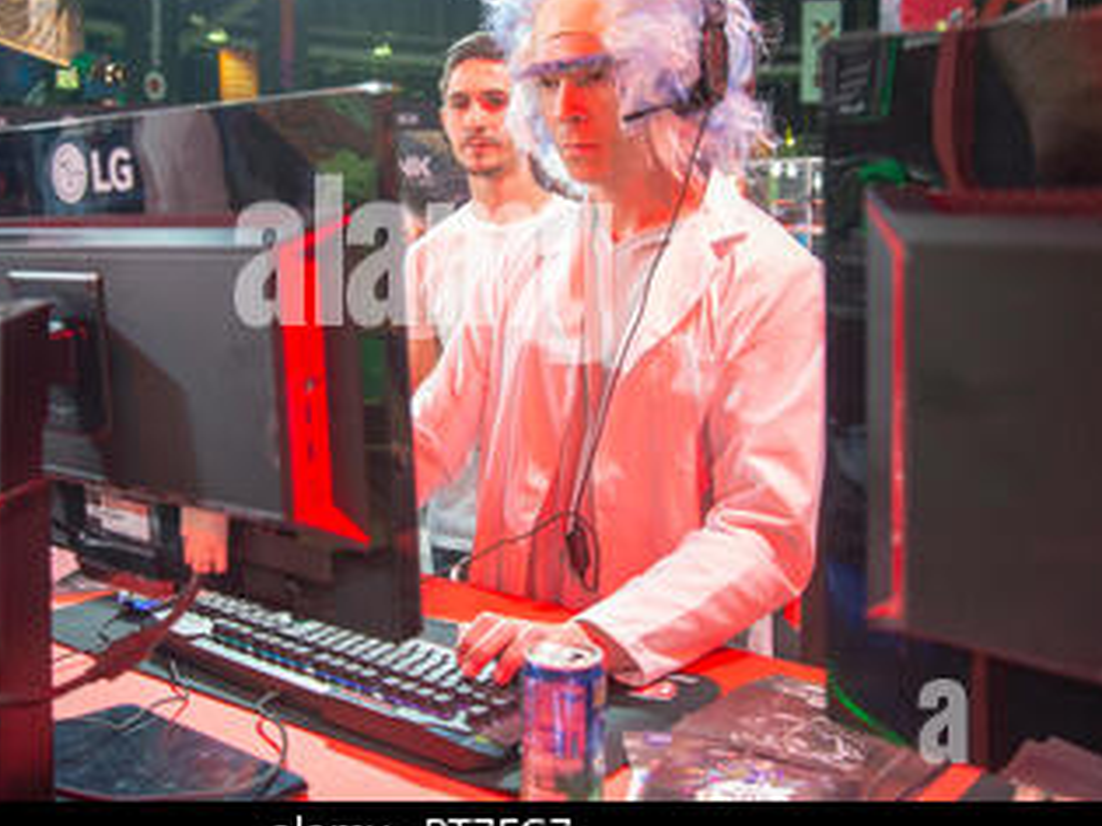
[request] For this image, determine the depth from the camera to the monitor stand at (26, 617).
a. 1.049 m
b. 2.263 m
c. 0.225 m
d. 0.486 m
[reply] a. 1.049 m
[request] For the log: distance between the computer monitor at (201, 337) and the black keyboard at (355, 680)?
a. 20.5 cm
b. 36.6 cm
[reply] b. 36.6 cm
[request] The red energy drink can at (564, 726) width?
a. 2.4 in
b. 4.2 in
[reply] a. 2.4 in
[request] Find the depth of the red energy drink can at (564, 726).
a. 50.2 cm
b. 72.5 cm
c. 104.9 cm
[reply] c. 104.9 cm
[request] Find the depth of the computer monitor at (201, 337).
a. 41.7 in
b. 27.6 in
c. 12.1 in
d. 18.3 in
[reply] a. 41.7 in
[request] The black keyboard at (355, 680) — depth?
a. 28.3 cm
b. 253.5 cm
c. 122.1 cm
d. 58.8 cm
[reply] c. 122.1 cm
